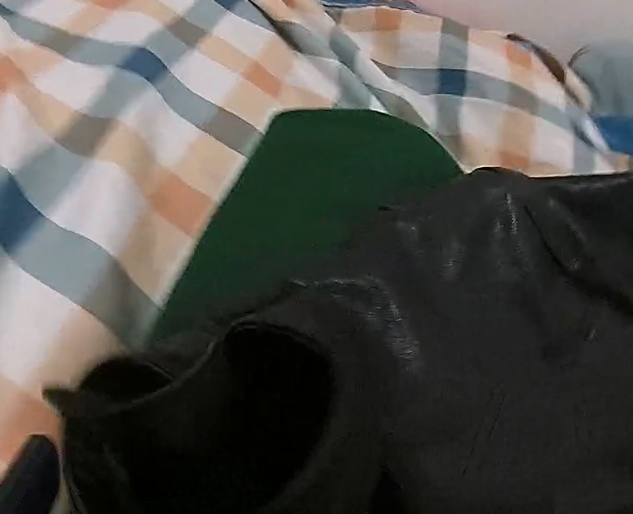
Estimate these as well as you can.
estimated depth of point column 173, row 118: 0.271 metres
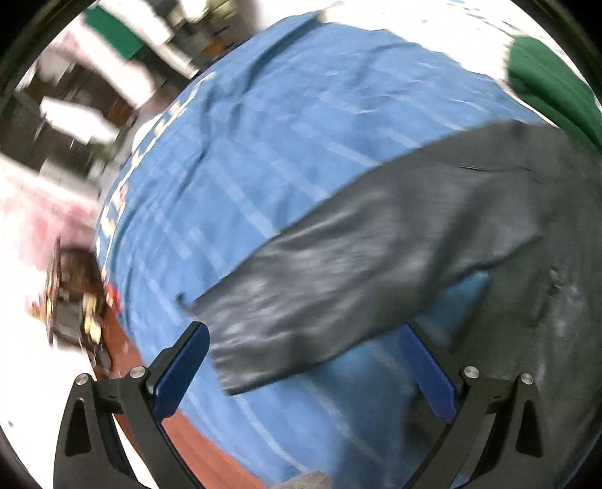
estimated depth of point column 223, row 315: 0.198 metres
